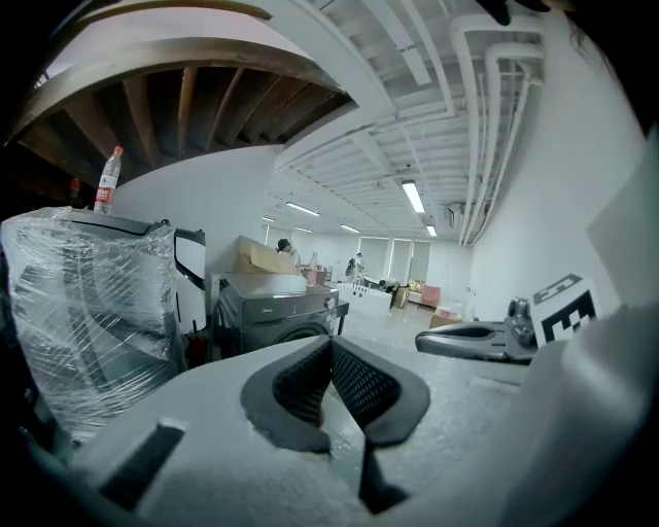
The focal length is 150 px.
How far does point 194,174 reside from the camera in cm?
115.7

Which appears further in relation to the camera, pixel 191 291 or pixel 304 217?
pixel 304 217

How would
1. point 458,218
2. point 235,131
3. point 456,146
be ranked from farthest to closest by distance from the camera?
point 458,218 → point 456,146 → point 235,131

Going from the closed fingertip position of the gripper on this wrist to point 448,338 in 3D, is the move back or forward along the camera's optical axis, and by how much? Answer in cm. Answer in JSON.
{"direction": "forward", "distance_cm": 2.3}

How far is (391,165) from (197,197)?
2.59 m

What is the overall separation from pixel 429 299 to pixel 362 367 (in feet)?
19.85

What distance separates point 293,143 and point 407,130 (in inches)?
52.83

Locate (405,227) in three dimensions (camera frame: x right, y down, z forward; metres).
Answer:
(2.687, -1.140, 5.202)

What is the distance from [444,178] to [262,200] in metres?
2.77

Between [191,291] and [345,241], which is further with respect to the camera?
[345,241]

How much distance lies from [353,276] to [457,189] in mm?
3705

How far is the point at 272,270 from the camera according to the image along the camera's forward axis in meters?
1.39

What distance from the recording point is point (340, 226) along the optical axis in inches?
221.45

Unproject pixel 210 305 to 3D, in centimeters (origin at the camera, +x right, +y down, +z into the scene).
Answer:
(-112.5, 42.9, 122.5)

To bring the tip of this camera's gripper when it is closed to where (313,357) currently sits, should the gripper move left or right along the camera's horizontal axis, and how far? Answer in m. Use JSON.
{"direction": "left", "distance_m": 0.018}

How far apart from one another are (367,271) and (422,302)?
232.2cm

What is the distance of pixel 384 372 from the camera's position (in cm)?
6.3

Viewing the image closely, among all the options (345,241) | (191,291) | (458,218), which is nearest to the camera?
(191,291)

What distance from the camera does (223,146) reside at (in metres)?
1.27

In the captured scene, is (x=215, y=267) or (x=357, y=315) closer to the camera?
(x=215, y=267)

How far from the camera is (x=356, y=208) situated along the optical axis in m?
4.30

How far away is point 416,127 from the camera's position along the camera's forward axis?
4.074ft

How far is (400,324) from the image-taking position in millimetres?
3438

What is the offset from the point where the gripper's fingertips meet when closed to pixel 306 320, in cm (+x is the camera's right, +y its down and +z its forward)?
(-12.9, 25.8, 64.8)

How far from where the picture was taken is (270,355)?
0.08 meters

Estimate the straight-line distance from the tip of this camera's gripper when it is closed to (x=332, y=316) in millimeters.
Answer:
858

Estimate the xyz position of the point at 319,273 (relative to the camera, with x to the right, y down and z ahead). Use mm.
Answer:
(-374, 489, 5568)
